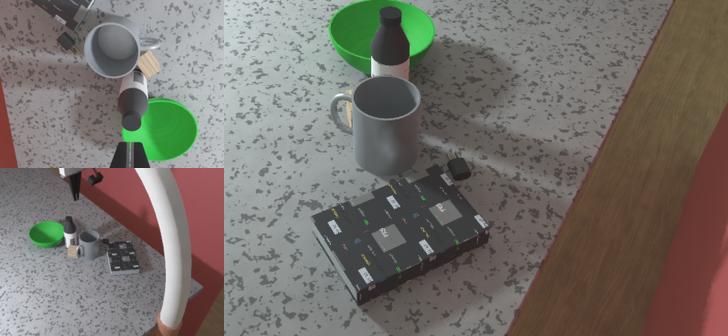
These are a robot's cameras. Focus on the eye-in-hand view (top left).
[request] How far away along the pointing direction is the mug from the gripper fingertips (inches)? Just the number.
[reply] 11.3
[request] Sideways distance, fingertips to the charger (inches)? Just the number. Count right as positive.
[reply] -5.2
[request] find the forward offset of the charger from the fingertips along the tool axis
I need it in inches. Just the number.
[reply] 10.9
[request] How far is the bowl from my fingertips (inches)? Just the number.
[reply] 14.0
